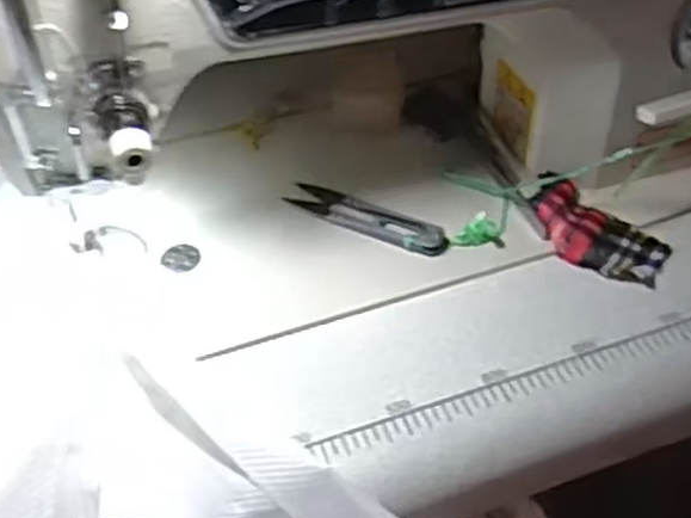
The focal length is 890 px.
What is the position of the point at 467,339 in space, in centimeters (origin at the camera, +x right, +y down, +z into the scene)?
(6.0, 4.0, 44.1)

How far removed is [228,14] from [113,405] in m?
0.177

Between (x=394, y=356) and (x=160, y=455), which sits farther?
(x=394, y=356)

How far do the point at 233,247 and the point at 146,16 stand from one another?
0.164 metres

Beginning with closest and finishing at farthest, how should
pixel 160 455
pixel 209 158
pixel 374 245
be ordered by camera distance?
pixel 160 455
pixel 374 245
pixel 209 158

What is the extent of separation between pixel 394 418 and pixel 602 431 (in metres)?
0.098

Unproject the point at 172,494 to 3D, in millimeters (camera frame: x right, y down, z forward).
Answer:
(-71, 97, 371)

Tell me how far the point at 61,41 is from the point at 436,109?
0.265m

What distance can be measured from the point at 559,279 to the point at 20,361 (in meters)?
0.264

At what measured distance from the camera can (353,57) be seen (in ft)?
1.850

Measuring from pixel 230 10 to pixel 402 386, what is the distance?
189 millimetres

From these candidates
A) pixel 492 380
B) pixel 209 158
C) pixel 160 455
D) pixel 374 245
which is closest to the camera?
pixel 160 455

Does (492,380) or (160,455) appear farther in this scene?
(492,380)

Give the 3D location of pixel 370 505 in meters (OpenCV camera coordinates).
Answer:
(0.010, 0.097, 0.356)

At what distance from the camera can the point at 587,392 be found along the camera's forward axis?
16.57 inches

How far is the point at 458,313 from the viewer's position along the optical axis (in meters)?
0.451

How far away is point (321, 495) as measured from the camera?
0.354 meters

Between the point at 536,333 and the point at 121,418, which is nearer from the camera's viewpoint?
the point at 121,418

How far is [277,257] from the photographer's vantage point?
48.5cm

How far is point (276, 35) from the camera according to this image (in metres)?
0.377

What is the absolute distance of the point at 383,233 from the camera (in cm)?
48.9

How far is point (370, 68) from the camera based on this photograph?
0.564 m

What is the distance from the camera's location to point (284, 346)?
1.408 feet
